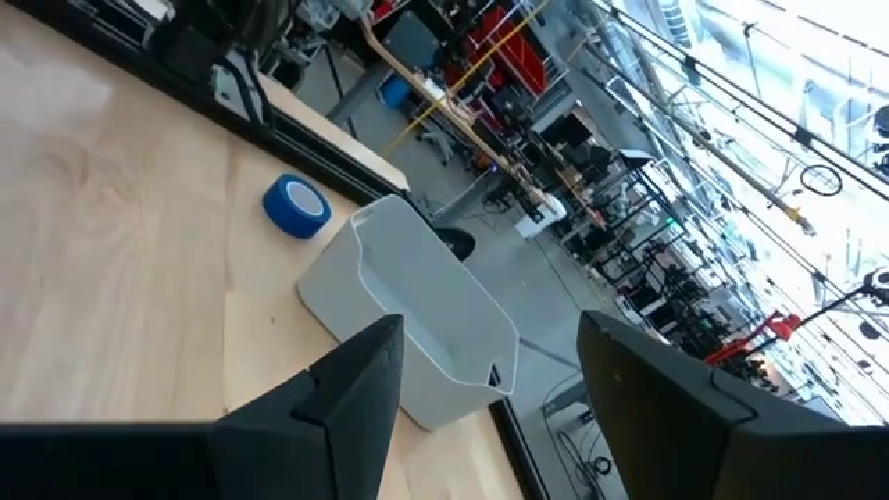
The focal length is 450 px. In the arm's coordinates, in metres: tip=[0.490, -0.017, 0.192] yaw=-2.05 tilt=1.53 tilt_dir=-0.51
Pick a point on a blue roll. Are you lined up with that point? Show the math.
Blue roll: at (295, 203)
Where the gripper would land, going straight down: below the picture
Error right in the picture ~ -0.065 m
Error up in the picture ~ 0.299 m
Picture right, in the arm's axes = (cos(yaw), sin(yaw)) = (cos(-2.05), sin(-2.05)) = (-0.461, -0.887)
Picture up, in the arm's axes = (-sin(yaw), cos(yaw)) = (0.887, -0.461)
Move = error right * picture right + error up * picture up = -0.065 * (-0.461, -0.887) + 0.299 * (0.887, -0.461) = (0.295, -0.080) m
Goal = tip + move = (0.490, -0.017) + (0.295, -0.080) = (0.785, -0.097) m
Length of the move = sqrt(0.295**2 + (-0.080)**2) = 0.306 m
Lined up (within 0.02 m)? 0.306 >= 0.02, so no
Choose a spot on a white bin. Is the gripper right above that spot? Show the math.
White bin: at (386, 270)
Where the gripper would land, going straight down: below the picture
Error right in the picture ~ 0.048 m
Error up in the picture ~ 0.338 m
Picture right, in the arm's axes = (cos(yaw), sin(yaw)) = (cos(-2.05), sin(-2.05)) = (-0.461, -0.887)
Picture up, in the arm's axes = (-sin(yaw), cos(yaw)) = (0.887, -0.461)
Move = error right * picture right + error up * picture up = 0.048 * (-0.461, -0.887) + 0.338 * (0.887, -0.461) = (0.278, -0.198) m
Goal = tip + move = (0.490, -0.017) + (0.278, -0.198) = (0.768, -0.215) m
Length of the move = sqrt(0.278**2 + (-0.198)**2) = 0.341 m
Lined up (within 0.02 m)? 0.341 >= 0.02, so no
